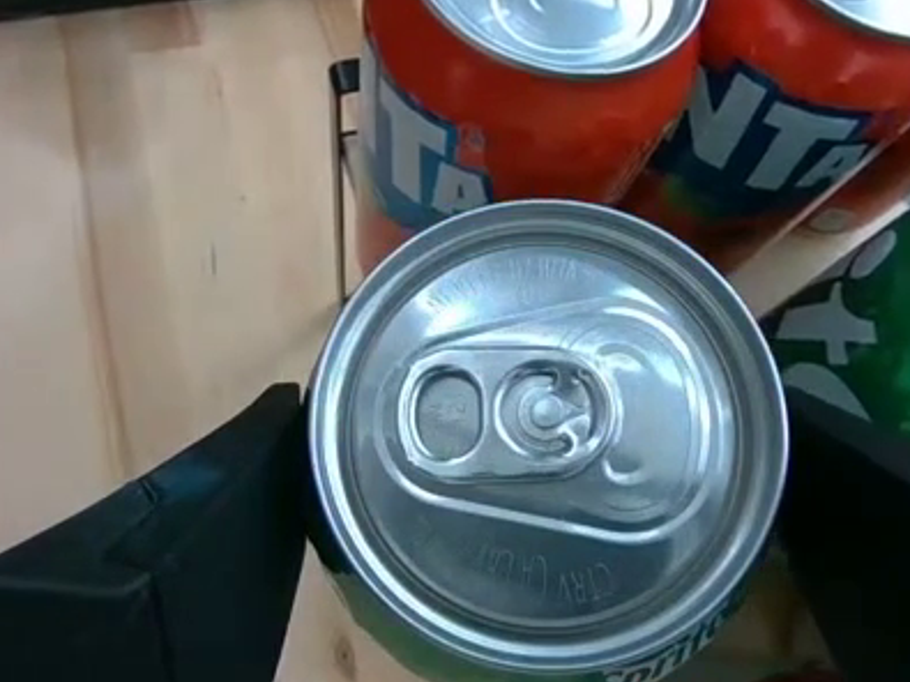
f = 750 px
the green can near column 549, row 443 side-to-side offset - Left by 3 millimeters.
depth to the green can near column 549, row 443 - 88 millimeters.
